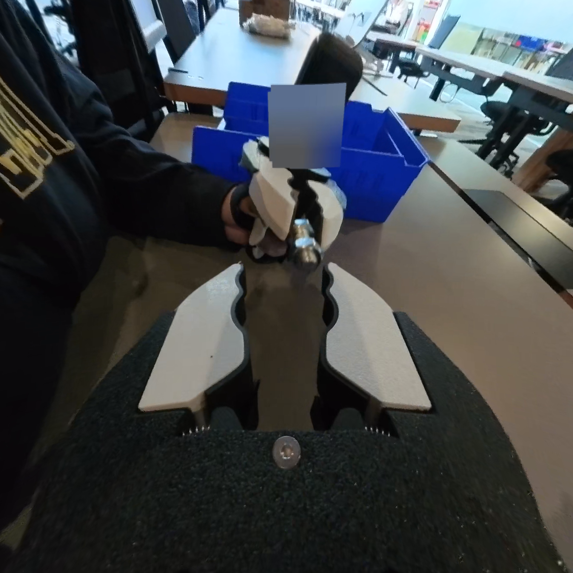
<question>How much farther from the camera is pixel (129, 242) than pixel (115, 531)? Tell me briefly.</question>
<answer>Something like 247 mm.</answer>
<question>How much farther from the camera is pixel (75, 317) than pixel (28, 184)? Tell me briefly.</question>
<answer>Something like 66 mm.</answer>
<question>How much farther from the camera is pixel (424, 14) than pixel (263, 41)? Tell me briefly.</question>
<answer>Something like 3158 mm.</answer>
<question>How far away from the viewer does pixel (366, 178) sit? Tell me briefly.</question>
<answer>That's 313 mm.</answer>
